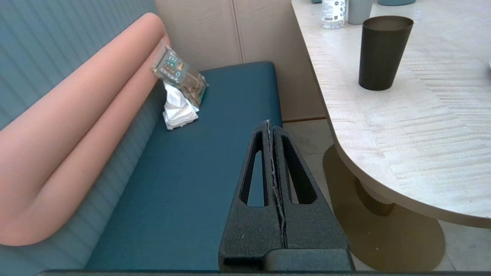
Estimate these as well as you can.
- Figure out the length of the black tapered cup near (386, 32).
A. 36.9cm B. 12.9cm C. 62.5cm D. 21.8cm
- B. 12.9cm
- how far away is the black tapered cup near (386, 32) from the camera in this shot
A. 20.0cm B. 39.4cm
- B. 39.4cm
